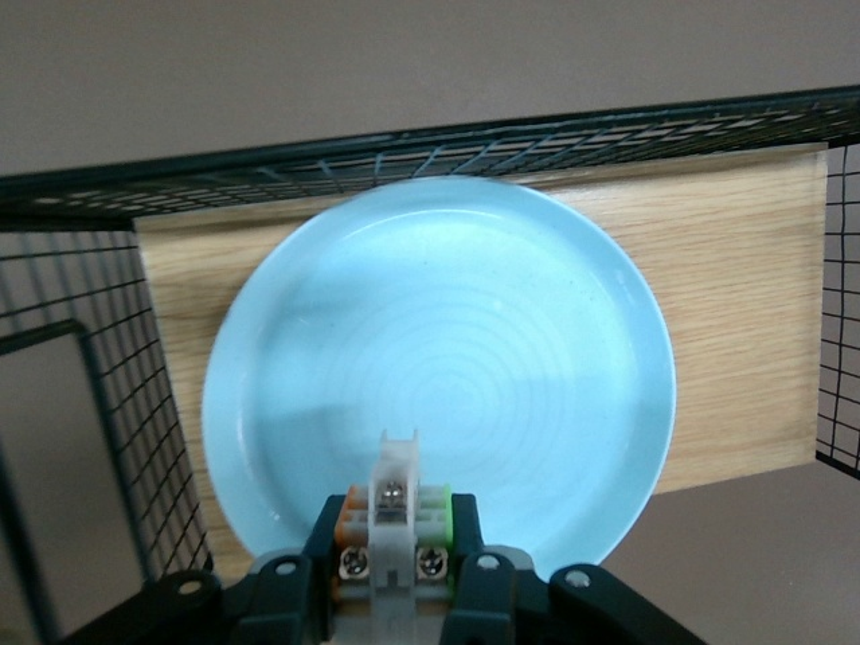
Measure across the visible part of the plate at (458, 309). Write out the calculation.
True span: about 18.4 cm
Opposite edges: (210, 354), (675, 390)
Span in the image = sqrt((675 - 210)^2 + (390 - 354)^2) = 466 px
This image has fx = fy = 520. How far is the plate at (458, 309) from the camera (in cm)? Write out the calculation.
Distance = focal length * true span / span in the image = 520 * 18.4 / 466 = 20.5 cm
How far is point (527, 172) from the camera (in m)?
0.211
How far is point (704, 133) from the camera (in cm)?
15.7
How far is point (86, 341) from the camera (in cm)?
35.3
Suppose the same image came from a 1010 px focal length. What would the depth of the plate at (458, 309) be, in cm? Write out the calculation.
Distance = focal length * true span / span in the image = 1010 * 18.4 / 466 = 39.9 cm
